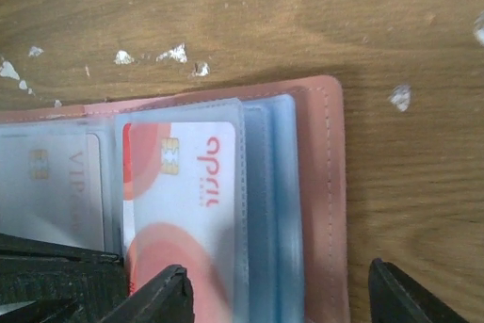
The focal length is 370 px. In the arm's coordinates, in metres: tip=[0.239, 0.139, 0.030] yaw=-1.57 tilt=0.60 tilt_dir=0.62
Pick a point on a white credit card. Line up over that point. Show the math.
White credit card: pixel (178, 165)
Going straight down, the gripper lands at: (289, 277)
Offset right in the picture: about -0.033 m
Offset up in the picture: about 0.031 m
Picture right, in the arm's axes = (cos(yaw), sin(yaw)) = (cos(-1.57), sin(-1.57)) = (0.001, -1.000)
Picture up, in the arm's axes = (-sin(yaw), cos(yaw)) = (1.000, 0.001)
Move = offset right * picture right + offset up * picture up = -0.033 * (0.001, -1.000) + 0.031 * (1.000, 0.001) = (0.031, 0.033) m
New position = tip + move = (0.239, 0.139) + (0.031, 0.033) = (0.270, 0.172) m
Length of the move = sqrt(0.031^2 + 0.033^2) = 0.045 m
Lined up to begin with (within 0.02 m)? 0.045 >= 0.02, so no
